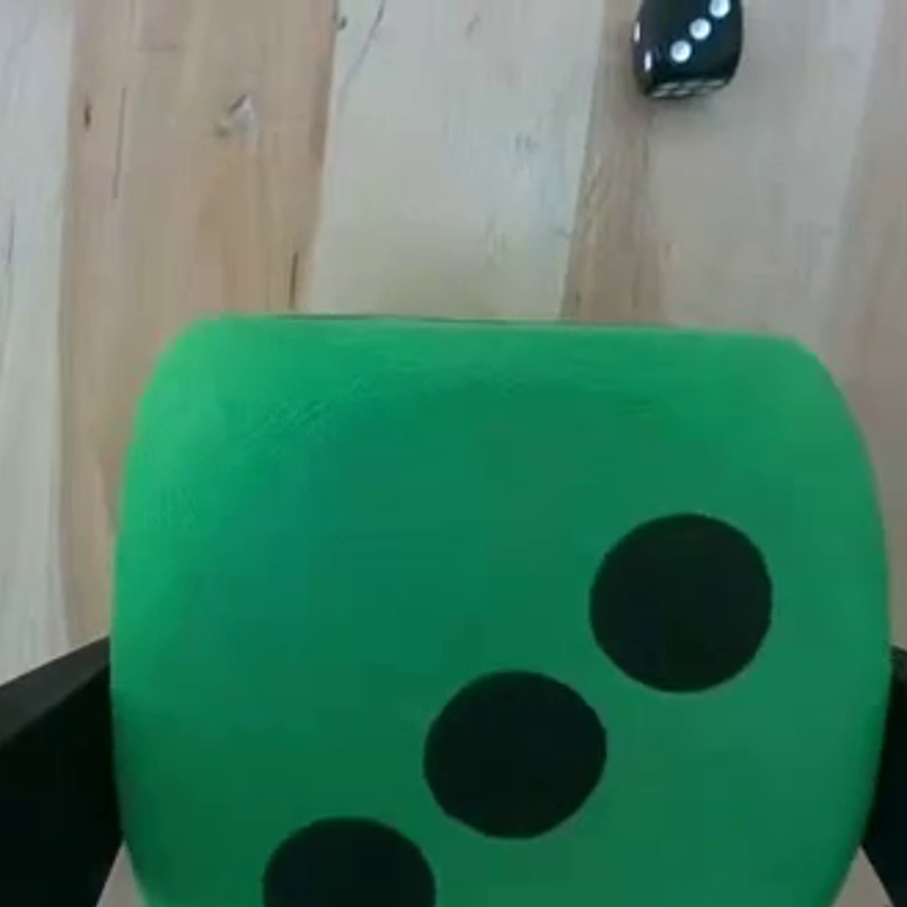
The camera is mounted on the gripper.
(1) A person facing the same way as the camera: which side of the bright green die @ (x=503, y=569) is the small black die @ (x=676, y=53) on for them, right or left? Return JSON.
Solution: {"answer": "right"}
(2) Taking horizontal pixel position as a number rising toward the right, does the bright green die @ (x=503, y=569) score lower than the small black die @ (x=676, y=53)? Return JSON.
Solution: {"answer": "yes"}
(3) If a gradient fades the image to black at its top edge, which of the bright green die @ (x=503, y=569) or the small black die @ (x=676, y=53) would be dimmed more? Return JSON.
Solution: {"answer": "the small black die"}
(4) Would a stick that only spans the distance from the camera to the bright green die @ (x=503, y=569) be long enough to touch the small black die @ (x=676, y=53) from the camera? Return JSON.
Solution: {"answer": "no"}
